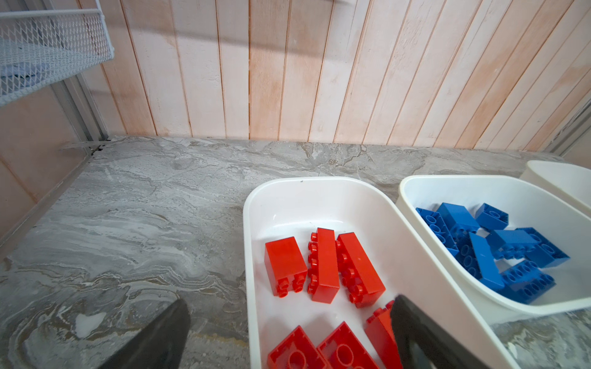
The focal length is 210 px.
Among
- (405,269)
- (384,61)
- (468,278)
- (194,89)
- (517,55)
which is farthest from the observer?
(517,55)

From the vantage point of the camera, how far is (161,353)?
74mm

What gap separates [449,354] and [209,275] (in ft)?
0.655

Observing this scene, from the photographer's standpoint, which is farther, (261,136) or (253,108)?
(261,136)

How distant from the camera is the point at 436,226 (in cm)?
27.1

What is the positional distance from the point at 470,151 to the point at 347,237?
51.9cm

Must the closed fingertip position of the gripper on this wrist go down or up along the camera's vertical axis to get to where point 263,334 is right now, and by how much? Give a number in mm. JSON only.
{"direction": "down", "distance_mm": 63}

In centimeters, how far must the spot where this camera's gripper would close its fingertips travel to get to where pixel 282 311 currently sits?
11.2

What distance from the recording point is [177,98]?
0.395 metres

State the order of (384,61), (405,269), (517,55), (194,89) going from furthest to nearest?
(517,55) > (384,61) > (194,89) > (405,269)

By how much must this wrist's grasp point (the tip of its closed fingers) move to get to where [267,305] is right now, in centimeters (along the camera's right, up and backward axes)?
(-1.9, -4.9, -9.8)

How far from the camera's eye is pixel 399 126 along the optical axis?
0.512 m

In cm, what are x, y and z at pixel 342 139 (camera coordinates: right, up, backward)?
(13.0, 11.6, -50.7)

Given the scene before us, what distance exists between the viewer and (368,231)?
0.831ft

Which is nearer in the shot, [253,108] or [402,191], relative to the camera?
[402,191]

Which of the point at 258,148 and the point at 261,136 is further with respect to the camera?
the point at 261,136

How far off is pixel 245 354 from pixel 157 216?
0.183 metres

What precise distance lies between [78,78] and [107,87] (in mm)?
36

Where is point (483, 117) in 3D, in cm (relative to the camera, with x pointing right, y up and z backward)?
(50.4, 17.8, -53.6)

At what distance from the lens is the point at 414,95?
0.472 m

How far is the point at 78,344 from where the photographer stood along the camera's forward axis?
0.528 feet

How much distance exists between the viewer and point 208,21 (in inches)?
13.33

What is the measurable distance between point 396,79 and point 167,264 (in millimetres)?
518

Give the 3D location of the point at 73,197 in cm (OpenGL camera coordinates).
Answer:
(-27.6, -0.9, -26.5)

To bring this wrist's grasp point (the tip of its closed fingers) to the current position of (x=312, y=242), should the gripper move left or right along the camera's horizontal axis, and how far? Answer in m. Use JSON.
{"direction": "right", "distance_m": 0.027}

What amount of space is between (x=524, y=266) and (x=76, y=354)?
452mm

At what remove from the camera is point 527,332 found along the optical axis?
0.213m
